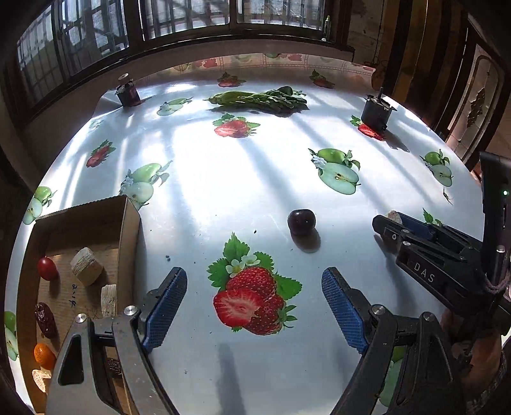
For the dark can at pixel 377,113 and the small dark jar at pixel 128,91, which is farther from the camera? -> The small dark jar is farther.
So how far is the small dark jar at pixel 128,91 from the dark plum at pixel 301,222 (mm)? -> Close to 564 millimetres.
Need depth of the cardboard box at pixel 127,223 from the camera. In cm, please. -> Roughly 16.1 centimetres from the viewpoint.
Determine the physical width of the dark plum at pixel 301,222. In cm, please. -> Maybe 2.7 centimetres.
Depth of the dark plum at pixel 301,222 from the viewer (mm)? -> Estimated at 176 millimetres.
